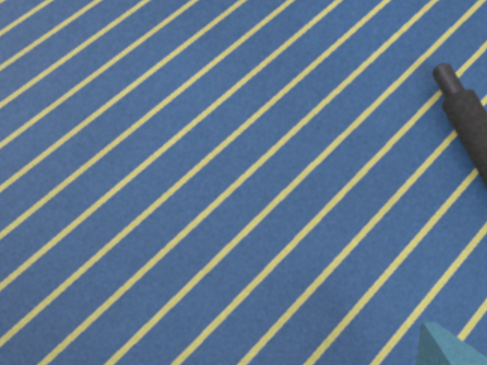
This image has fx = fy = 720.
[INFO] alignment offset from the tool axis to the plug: Right 7.8 cm / up 2.8 cm
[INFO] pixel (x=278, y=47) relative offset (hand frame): Right 3.2 cm / up 4.5 cm / forward 8.2 cm
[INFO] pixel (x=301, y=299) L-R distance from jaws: Right 3.0 cm
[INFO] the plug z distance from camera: 17.8 cm
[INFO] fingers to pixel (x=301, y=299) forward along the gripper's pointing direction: 2.5 cm
